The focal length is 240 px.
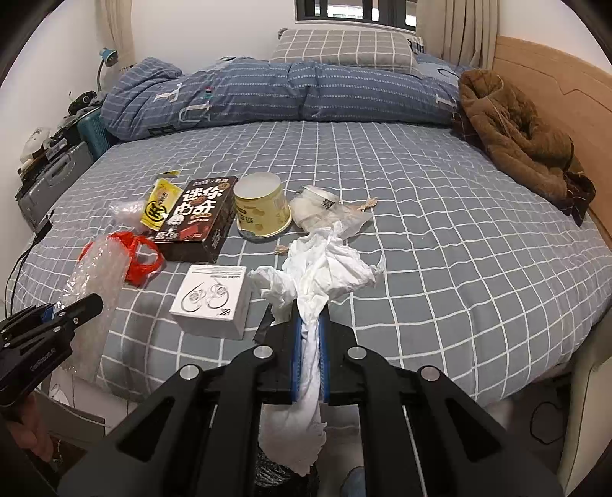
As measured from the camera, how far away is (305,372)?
3.67 inches

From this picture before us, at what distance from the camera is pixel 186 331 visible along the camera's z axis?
21.8cm

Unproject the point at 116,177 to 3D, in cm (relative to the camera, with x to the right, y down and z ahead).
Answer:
(-64.3, -23.6, 54.7)

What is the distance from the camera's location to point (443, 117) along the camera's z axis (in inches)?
28.43

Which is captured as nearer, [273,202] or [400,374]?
[400,374]

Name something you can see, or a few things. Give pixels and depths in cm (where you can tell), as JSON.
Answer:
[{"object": "grey checked bed", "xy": [440, 229], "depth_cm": 33.9}, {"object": "clear drawstring bag", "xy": [325, 210]}, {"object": "brown jacket", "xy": [516, 134]}, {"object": "blue quilt", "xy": [268, 96], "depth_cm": 66.7}, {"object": "suitcase", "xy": [54, 184]}]

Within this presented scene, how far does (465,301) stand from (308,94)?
0.755 metres

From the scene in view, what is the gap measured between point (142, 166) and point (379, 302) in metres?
0.766

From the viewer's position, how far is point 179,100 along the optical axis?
675mm

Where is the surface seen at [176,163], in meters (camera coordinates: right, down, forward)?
(-0.386, -0.245, 0.557)

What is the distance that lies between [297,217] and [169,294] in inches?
7.91

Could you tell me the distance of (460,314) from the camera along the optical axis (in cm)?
23.5

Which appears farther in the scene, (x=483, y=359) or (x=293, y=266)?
(x=483, y=359)

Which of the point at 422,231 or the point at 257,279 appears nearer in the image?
the point at 257,279

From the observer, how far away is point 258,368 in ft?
0.223

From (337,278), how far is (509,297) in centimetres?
28.0

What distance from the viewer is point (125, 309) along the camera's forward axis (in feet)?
0.780

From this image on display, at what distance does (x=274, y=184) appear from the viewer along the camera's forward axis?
30.0 centimetres
